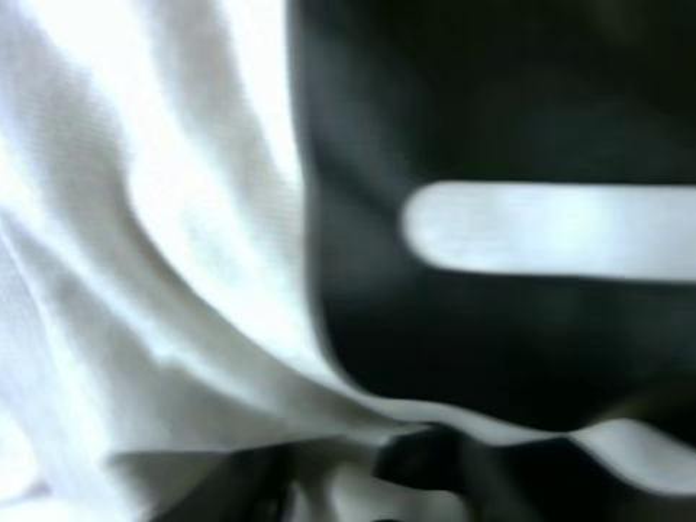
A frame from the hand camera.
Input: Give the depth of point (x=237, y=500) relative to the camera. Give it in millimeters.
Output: about 60mm
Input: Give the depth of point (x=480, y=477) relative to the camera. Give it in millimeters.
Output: about 64mm
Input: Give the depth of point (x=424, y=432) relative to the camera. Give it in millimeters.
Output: about 99mm
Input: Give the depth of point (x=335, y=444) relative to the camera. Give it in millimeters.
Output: about 100mm
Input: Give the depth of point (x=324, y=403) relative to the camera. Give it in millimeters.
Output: about 97mm
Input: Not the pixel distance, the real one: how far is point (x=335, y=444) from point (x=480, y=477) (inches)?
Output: about 1.7in
